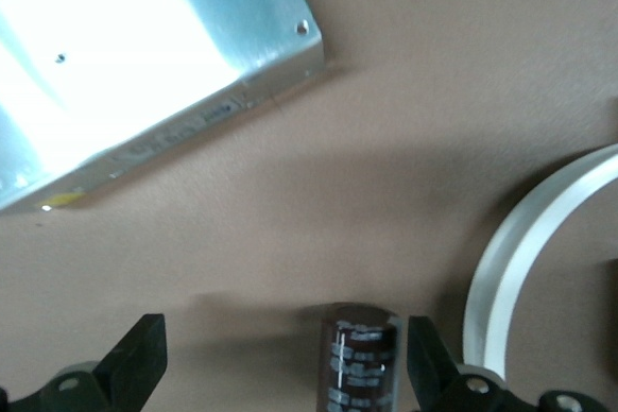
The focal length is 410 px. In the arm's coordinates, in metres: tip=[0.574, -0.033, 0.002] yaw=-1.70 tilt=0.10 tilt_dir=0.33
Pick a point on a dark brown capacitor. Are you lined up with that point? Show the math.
Dark brown capacitor: at (359, 332)
Spot straight below the gripper: (288, 332)
Offset right in the image ≈ 0.028 m
Offset up in the image ≈ 0.012 m
Image right, in the arm's axes = (cos(yaw), sin(yaw)) = (cos(-1.70), sin(-1.70)) = (-0.129, -0.992)
Image up, in the arm's axes = (-sin(yaw), cos(yaw)) = (0.992, -0.129)
Move = offset right × image right + offset up × image up = 0.028 × (-0.129, -0.992) + 0.012 × (0.992, -0.129) = (0.008, -0.029) m
Goal = tip + move = (0.574, -0.033) + (0.008, -0.029) = (0.582, -0.062) m
Length of the move = √(0.008² + (-0.029)²) = 0.030 m
Lined up (within 0.02 m)? 0.030 ≥ 0.02, so no
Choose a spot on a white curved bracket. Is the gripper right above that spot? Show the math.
White curved bracket: at (525, 232)
Spot straight below the gripper: (288, 332)
Offset right in the image ≈ 0.087 m
Offset up in the image ≈ 0.044 m
Image right, in the arm's axes = (cos(yaw), sin(yaw)) = (cos(-1.70), sin(-1.70)) = (-0.129, -0.992)
Image up, in the arm's axes = (-sin(yaw), cos(yaw)) = (0.992, -0.129)
Move = offset right × image right + offset up × image up = 0.087 × (-0.129, -0.992) + 0.044 × (0.992, -0.129) = (0.032, -0.092) m
Goal = tip + move = (0.574, -0.033) + (0.032, -0.092) = (0.606, -0.125) m
Length of the move = √(0.032² + (-0.092)²) = 0.097 m
Lined up (within 0.02 m)? 0.097 ≥ 0.02, so no
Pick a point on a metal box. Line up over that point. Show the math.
Metal box: at (121, 37)
Spot straight below the gripper: (288, 332)
Offset right in the image ≈ -0.047 m
Offset up in the image ≈ 0.110 m
Image right, in the arm's axes = (cos(yaw), sin(yaw)) = (cos(-1.70), sin(-1.70)) = (-0.129, -0.992)
Image up, in the arm's axes = (-sin(yaw), cos(yaw)) = (0.992, -0.129)
Move = offset right × image right + offset up × image up = -0.047 × (-0.129, -0.992) + 0.110 × (0.992, -0.129) = (0.115, 0.032) m
Goal = tip + move = (0.574, -0.033) + (0.115, 0.032) = (0.689, -0.001) m
Length of the move = √(0.115² + 0.032²) = 0.119 m
Lined up already (within 0.02 m)? 0.119 ≥ 0.02, so no
